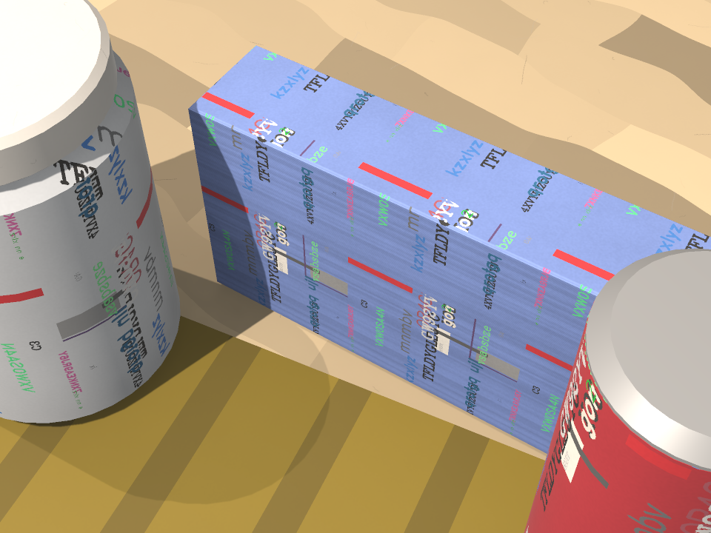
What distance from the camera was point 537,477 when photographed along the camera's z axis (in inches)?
12.98

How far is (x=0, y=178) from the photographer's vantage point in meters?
0.26

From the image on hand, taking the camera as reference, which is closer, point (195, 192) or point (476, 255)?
point (476, 255)

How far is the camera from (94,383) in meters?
0.33

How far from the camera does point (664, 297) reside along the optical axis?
20.6cm

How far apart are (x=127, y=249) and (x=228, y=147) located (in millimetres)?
44

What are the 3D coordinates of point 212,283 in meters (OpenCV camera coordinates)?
(-0.052, 0.006, 0.380)

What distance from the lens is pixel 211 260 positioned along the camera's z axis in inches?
15.22

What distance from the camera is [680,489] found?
19.6cm

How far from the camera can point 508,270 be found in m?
0.28

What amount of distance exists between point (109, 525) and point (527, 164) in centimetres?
16.7

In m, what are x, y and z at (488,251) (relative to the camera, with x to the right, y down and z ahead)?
(0.036, -0.004, 0.280)

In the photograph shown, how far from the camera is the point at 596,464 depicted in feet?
0.69

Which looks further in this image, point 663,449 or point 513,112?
point 513,112

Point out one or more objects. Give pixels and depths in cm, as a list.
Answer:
- box [411,238]: 29.5 cm

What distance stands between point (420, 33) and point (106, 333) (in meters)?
0.23

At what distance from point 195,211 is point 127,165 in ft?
0.39

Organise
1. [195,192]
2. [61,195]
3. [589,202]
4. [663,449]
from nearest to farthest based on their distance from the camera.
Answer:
[663,449] → [61,195] → [589,202] → [195,192]
